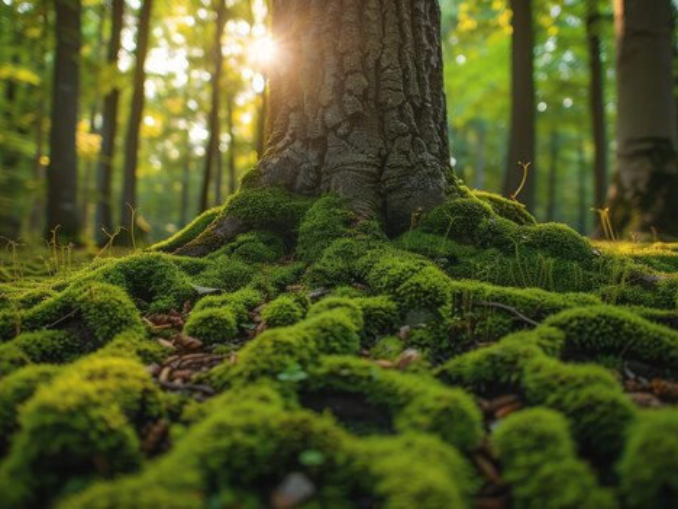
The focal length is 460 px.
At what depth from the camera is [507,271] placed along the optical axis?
115 inches

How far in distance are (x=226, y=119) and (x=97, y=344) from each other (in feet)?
60.7

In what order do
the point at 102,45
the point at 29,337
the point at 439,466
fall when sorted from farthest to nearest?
the point at 102,45, the point at 29,337, the point at 439,466

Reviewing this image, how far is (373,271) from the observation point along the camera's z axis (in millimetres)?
2744

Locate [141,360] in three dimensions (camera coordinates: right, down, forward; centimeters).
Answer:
(-91, 49, 216)

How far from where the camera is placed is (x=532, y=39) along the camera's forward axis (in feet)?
23.8

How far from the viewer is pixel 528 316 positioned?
235cm

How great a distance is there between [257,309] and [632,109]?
6.21 m

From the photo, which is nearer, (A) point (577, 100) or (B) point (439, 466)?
(B) point (439, 466)

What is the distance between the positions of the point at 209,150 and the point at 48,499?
40.9 feet

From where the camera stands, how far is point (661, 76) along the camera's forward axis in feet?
20.1

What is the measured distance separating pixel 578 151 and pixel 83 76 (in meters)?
25.5

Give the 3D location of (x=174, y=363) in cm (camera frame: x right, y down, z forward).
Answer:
(-77, 51, 221)

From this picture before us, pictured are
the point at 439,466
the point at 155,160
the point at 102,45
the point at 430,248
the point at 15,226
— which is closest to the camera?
the point at 439,466

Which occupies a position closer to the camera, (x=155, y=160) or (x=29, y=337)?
(x=29, y=337)

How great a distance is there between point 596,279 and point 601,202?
913 cm

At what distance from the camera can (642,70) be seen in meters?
6.19

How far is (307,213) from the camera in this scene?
3.42m

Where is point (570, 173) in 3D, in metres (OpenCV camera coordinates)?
(15.46, -5.42, 30.25)

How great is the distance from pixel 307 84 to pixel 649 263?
292cm

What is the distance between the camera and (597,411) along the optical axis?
1.53 meters

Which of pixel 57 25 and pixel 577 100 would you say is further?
pixel 577 100

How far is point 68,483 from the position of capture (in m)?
1.44
